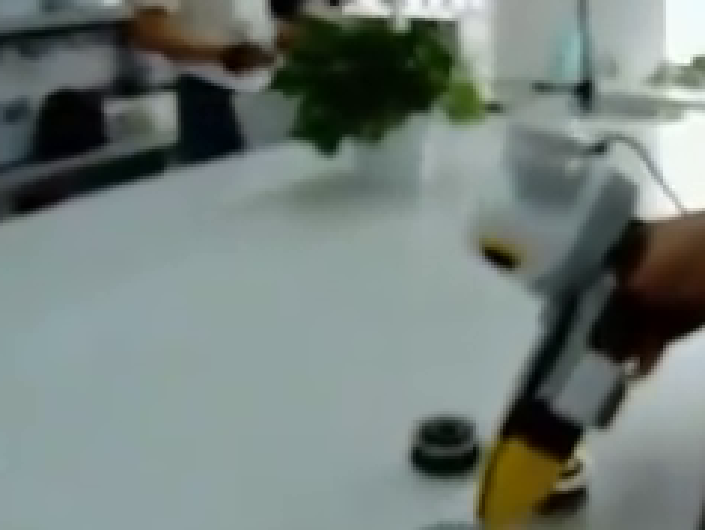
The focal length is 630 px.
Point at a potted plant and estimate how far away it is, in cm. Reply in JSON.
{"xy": [367, 84], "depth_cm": 94.5}
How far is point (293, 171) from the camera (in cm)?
126.2
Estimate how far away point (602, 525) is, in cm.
31.4
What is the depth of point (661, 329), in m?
0.317
